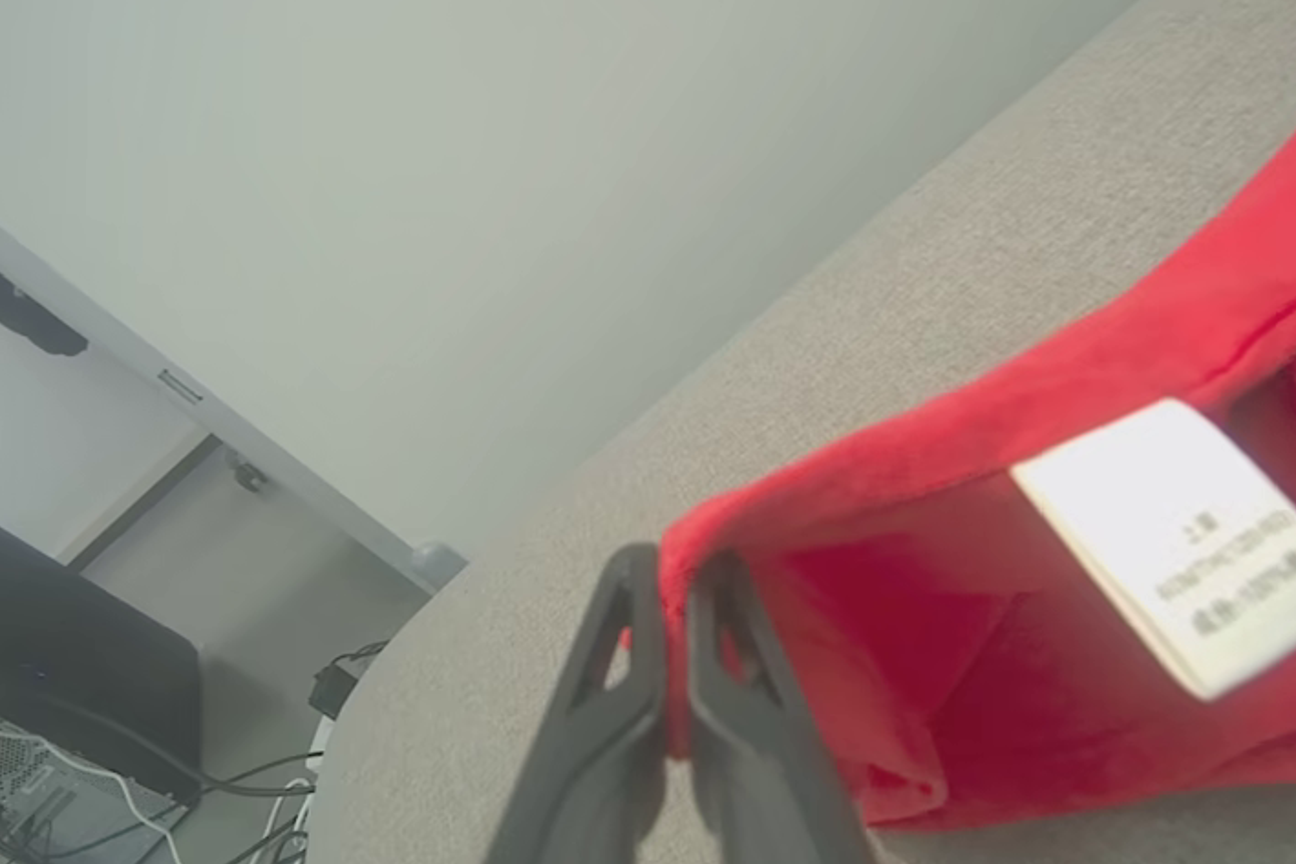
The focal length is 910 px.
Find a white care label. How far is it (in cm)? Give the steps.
Location: (1223, 578)
Opposite edges: (1102, 427), (1285, 655)
Span in the image = √((1285 - 1102)² + (655 - 427)²) = 292 px
Actual span ≈ 2.9 cm
Depth = focal length · actual span / span in the image = 910 · 2.9 / 292 = 9.0 cm
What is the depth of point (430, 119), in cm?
64.2
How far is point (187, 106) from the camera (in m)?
0.597
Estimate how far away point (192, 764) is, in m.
1.293
